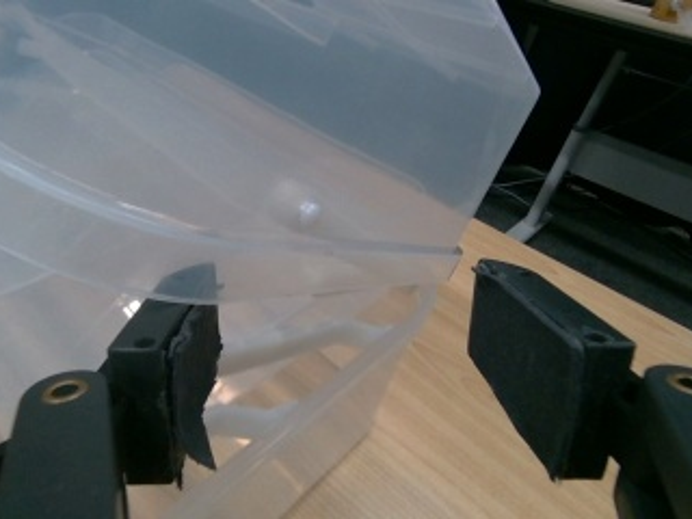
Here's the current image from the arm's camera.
- How far apart are point x=662, y=111 and point x=321, y=440 in real space, point to point? Roughly is fine. Tell me briefly.
- 1.7 m
- From where this photo was taken, how far away is point x=645, y=141? Roughly is fine. Tell me briefly.
- It's roughly 1.6 m from the lens.
- Work out how far point x=632, y=243 is from the camera's viewpoint. Roughly is fine. Tell me briefly.
- It's about 1.7 m away.
- How much more remote from the camera is point x=494, y=213 than point x=321, y=440? Roughly is fine. Tell me briefly.
- Around 1.5 m, I think.
- Which one is closer to the lens, point x=662, y=111 or point x=474, y=258, in this image? Tell me briefly.
- The closer one is point x=474, y=258.
- Camera-to-point x=630, y=277 range? Roughly is fine. Tell me briefly.
- Looks like 1.6 m.
